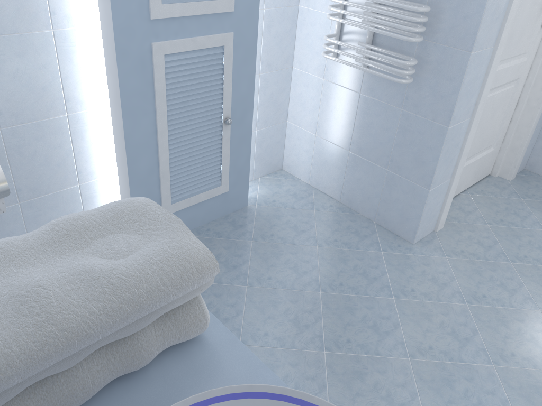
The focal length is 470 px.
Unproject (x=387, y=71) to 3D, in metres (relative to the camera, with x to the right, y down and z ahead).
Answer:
(0.55, -0.62, 2.20)

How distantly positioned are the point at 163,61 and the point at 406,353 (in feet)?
4.95

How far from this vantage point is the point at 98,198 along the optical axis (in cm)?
219

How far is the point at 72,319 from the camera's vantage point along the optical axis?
51 cm

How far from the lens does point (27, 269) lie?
569 millimetres

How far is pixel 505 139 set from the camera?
306 cm

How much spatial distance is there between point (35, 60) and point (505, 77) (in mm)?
2343

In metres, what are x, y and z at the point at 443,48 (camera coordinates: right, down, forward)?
(0.74, -0.66, 2.01)

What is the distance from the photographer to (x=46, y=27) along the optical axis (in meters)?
1.72

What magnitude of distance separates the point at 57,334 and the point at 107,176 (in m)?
1.78

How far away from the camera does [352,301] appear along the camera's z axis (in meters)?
2.08

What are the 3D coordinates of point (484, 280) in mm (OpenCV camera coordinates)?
(1032, 377, 2268)

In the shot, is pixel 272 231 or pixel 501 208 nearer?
pixel 272 231

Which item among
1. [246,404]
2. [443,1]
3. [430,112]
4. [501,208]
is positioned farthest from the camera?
[501,208]

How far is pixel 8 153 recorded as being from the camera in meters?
1.82

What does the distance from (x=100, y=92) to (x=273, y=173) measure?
4.24 feet

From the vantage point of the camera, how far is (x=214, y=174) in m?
2.37

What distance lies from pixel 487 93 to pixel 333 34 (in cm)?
79

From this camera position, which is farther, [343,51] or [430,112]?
[343,51]

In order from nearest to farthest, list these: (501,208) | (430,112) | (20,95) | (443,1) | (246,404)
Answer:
(246,404) < (20,95) < (443,1) < (430,112) < (501,208)

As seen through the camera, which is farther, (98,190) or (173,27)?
(98,190)

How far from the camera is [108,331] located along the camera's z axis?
54cm

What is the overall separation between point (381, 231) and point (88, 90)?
1.61 m
